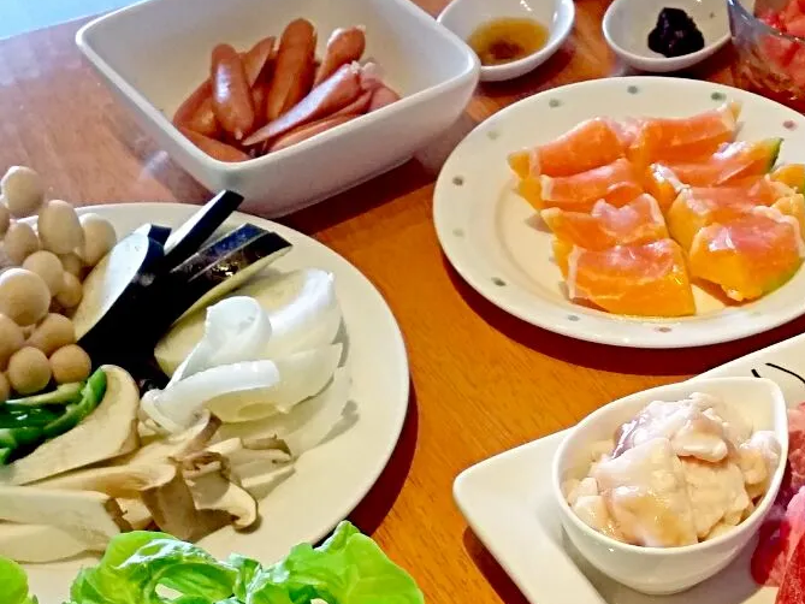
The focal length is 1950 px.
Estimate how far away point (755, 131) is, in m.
0.953
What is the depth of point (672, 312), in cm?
87.6
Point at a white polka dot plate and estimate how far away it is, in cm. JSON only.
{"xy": [525, 238], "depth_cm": 91.6}
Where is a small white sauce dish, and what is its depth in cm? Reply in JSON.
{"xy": [696, 552], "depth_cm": 73.8}
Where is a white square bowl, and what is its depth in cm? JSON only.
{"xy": [258, 11], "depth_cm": 99.2}
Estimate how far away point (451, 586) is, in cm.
78.2
